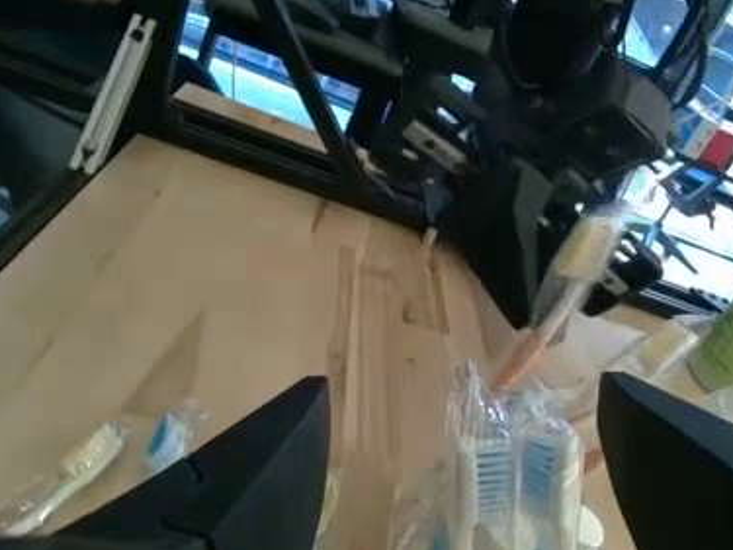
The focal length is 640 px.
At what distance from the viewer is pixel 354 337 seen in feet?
1.554

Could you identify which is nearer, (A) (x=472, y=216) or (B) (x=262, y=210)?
(A) (x=472, y=216)

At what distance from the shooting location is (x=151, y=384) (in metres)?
0.367

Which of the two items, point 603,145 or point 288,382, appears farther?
point 288,382

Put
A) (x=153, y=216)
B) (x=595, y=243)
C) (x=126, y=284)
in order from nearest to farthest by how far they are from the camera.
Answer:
(x=595, y=243) < (x=126, y=284) < (x=153, y=216)

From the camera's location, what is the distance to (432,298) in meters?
0.567

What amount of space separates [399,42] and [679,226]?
2.657 metres

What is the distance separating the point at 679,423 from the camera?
0.262 ft

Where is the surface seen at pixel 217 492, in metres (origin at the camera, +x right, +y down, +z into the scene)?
(-0.015, 0.022, 0.066)

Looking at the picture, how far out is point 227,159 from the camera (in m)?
0.636

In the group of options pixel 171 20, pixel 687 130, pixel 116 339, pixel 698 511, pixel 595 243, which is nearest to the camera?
pixel 698 511

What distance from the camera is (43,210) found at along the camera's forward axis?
18.55 inches

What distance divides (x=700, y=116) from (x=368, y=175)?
1.863 meters

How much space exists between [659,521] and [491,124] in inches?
10.40

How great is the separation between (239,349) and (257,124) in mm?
376

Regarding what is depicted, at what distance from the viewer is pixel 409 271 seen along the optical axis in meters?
0.592

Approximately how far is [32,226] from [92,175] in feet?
0.308

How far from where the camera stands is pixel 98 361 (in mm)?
369

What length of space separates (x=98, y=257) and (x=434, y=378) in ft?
0.821

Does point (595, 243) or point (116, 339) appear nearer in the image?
point (595, 243)

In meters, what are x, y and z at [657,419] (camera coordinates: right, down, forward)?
(0.039, 0.019, 0.082)

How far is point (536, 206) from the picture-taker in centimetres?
30.2

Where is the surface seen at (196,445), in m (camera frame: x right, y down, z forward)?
(-0.089, 0.090, 0.341)
